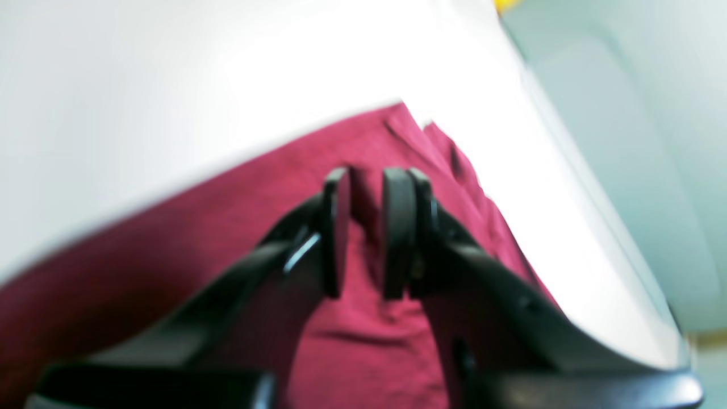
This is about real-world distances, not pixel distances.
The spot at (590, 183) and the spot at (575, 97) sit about 14.5 cm from each other.
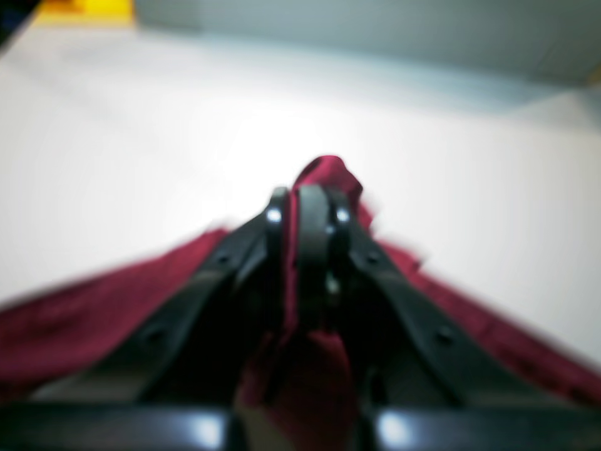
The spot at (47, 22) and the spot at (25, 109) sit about 22.5 cm from each other.
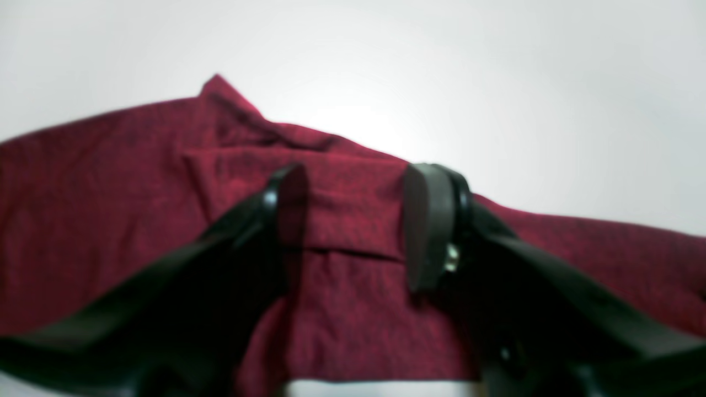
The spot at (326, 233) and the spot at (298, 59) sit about 8.6 cm from each other.
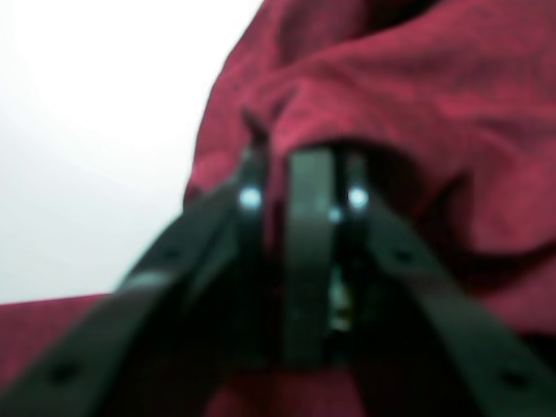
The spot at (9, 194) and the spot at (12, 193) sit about 0.1 cm from each other.
